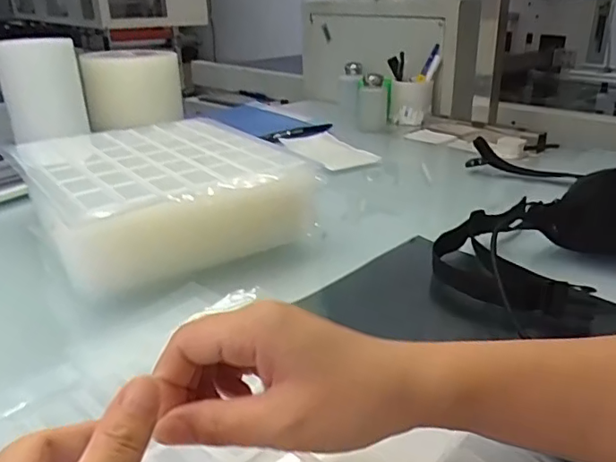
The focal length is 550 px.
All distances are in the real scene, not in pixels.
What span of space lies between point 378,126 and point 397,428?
3.592ft

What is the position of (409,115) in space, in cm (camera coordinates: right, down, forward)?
(22.9, -26.0, 121.4)

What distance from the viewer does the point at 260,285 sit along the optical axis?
54.8 centimetres

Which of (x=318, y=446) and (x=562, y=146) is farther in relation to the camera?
(x=562, y=146)

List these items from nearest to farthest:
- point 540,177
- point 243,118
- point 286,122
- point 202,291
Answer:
point 202,291
point 540,177
point 286,122
point 243,118

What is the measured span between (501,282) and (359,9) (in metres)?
1.058

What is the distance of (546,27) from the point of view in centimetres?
173.8

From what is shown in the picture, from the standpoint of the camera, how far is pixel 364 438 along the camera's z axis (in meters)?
0.244

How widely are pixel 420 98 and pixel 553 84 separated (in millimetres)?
863

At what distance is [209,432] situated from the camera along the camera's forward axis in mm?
243

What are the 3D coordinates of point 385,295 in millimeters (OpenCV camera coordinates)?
(76, 62, 528)

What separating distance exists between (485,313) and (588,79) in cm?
132.8

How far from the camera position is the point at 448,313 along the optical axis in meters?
0.502

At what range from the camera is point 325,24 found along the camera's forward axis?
1.491m

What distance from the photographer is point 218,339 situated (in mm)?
249

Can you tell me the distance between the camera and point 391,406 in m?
0.246

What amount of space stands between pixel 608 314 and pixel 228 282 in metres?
0.341

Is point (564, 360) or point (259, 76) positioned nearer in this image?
point (564, 360)

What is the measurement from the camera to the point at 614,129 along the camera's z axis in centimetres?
102.6

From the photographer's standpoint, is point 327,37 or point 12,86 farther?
point 327,37

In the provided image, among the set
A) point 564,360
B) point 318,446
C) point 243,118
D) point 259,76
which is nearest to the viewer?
point 318,446

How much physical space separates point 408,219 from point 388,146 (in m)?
0.350

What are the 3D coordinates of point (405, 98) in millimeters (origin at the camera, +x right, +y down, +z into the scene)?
(221, -300, 1230)
